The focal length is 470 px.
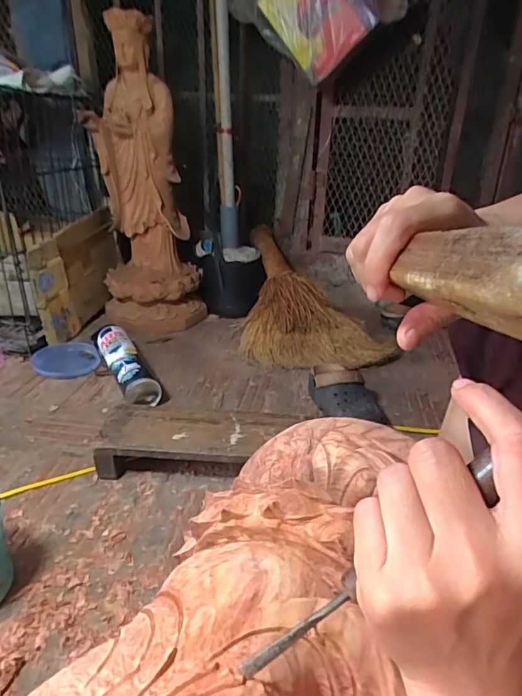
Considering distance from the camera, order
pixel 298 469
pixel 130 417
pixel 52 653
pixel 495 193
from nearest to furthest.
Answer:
pixel 298 469 < pixel 52 653 < pixel 130 417 < pixel 495 193

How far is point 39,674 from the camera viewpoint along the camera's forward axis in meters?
0.438

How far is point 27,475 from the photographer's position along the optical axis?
2.224 feet

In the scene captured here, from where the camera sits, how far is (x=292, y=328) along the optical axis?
40.86 inches

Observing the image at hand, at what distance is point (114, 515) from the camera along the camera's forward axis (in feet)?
2.038

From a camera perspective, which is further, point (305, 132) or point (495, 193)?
point (495, 193)

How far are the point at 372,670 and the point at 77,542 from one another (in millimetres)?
438

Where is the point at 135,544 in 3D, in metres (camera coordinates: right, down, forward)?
(-0.155, 0.242, 0.580)

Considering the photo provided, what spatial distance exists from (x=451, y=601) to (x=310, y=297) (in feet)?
3.178

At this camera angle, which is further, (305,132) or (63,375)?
(305,132)

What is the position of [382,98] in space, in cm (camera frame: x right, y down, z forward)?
(18.3, -37.6, 70.9)

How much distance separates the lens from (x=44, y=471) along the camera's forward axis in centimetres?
68.6

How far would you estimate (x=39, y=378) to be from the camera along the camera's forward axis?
0.894m

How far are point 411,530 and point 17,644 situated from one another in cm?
46.3

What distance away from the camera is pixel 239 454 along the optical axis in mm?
650

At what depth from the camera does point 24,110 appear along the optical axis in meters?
0.951

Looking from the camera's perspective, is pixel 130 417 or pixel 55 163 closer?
pixel 130 417

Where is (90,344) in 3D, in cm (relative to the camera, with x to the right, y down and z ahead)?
(-36.3, -0.7, 100.1)

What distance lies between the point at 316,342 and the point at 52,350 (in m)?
0.552

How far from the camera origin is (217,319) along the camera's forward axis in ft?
3.948

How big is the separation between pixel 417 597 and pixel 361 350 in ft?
2.876

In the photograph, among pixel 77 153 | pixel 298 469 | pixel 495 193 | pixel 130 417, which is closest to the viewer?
pixel 298 469

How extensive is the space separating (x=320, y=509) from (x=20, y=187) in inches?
45.30
